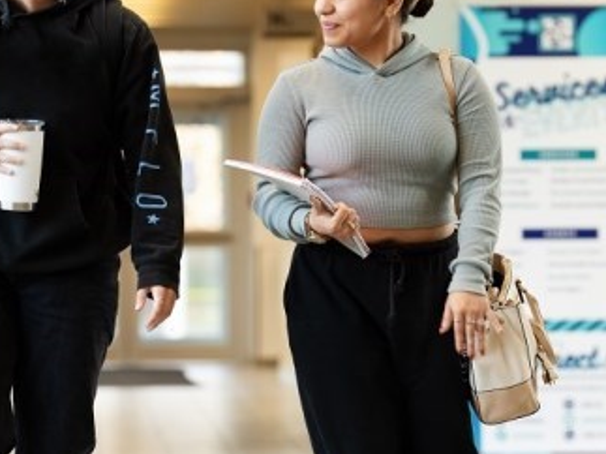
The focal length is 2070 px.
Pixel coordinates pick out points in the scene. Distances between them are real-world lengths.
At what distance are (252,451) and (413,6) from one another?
5583 millimetres

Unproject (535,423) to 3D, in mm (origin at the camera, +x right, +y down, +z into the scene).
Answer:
(947, 798, 8379)

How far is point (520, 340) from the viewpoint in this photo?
3.78m

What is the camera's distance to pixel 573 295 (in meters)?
8.46

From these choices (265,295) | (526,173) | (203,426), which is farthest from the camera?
(265,295)

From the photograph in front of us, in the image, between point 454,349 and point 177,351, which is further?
point 177,351

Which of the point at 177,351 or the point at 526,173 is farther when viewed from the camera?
the point at 177,351

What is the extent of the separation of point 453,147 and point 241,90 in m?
15.2

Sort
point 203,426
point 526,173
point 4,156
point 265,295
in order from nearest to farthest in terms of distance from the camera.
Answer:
point 4,156 < point 526,173 < point 203,426 < point 265,295

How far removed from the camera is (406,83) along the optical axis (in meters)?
3.88

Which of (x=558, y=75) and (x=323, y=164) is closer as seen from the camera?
(x=323, y=164)

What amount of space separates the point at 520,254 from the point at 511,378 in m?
4.70

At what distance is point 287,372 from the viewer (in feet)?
54.5

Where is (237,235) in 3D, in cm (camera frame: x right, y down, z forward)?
(-63, 8, 1979)

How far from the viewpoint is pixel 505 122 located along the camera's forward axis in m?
8.38

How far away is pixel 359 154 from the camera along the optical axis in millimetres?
3816

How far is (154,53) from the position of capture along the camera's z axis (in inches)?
152

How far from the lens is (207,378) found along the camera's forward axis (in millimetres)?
16088

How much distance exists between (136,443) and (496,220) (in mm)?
6084

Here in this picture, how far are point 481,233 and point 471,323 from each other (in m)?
0.17

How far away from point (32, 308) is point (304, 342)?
50 centimetres

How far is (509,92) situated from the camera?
8.41 meters

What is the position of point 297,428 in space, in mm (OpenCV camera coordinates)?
(-29, 1045, 10719)
